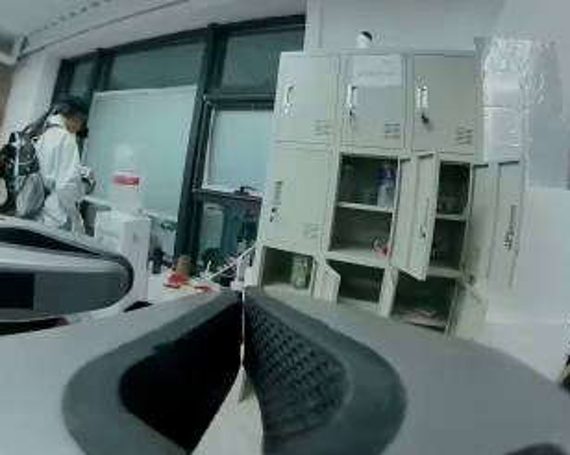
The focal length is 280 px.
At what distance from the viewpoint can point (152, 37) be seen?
7.669 feet

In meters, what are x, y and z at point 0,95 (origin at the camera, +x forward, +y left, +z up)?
(2.651, 4.332, 1.753)

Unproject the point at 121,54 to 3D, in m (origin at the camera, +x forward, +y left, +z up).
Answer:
(2.560, 1.959, 2.007)

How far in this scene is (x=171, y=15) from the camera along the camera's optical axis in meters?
1.926

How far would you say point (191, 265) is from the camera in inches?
94.47

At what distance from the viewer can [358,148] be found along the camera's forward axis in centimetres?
115.6

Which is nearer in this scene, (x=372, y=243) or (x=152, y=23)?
(x=372, y=243)

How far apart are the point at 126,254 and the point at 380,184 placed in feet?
5.523

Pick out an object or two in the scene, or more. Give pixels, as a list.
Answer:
- lockers [385,213]

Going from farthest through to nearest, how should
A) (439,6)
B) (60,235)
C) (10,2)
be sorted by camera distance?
(10,2) > (439,6) > (60,235)

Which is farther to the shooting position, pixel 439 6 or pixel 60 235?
pixel 439 6

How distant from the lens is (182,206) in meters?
2.252

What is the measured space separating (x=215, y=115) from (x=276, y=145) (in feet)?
4.069

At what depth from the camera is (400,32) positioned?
1416mm

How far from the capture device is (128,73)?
2.545 metres

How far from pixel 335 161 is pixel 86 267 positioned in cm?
115.2

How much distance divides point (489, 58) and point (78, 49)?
13.941 ft

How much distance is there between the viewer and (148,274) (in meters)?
2.190
